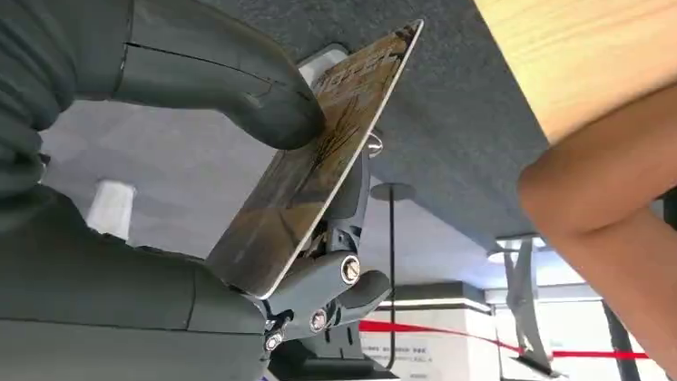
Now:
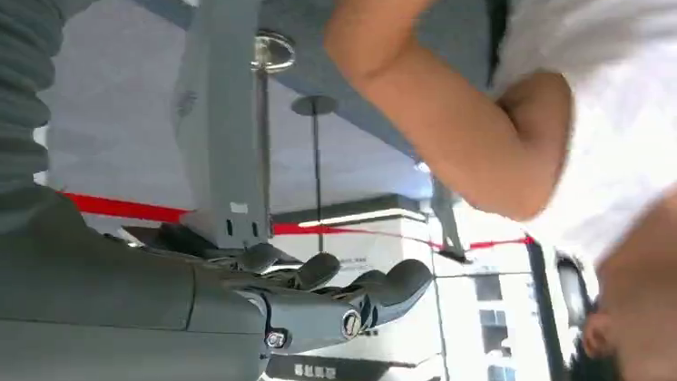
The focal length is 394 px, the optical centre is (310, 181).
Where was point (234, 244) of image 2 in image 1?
[331, 352]
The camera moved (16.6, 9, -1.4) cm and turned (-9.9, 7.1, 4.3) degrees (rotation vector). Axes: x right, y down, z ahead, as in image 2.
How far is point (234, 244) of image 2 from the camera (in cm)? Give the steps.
Match in image 1: (331, 352)
Lens distortion: small
With the camera's turn undone = (331, 352) rotated by (9.9, -7.1, -4.3) degrees = (292, 276)
Disparity in x = 292 - 234 = 58 px
Pixels from centre = 292 - 310 = -18 px
Depth = (focal length * move right - pixels from centre * move ahead) / disparity = (394 * 16.6 - (-18) * (-1.4)) / 58 = (6540.4 - 25.2) / 58 = 6515.2 / 58 = 112.3 cm
